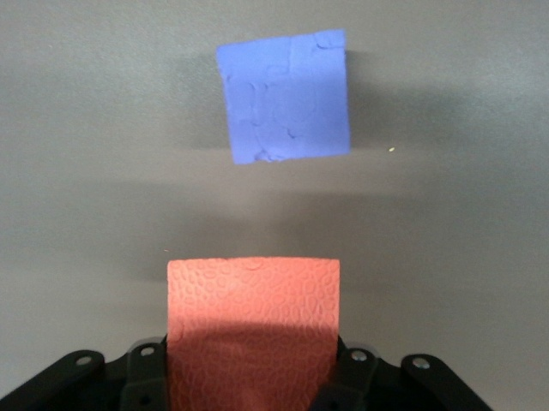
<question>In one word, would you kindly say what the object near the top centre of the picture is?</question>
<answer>Block</answer>
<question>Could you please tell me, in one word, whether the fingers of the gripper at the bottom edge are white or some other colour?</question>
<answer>Black</answer>
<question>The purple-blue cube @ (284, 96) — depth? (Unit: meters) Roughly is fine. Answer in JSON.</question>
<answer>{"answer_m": 0.17}</answer>
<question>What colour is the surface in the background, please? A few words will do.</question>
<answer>Plain grey</answer>
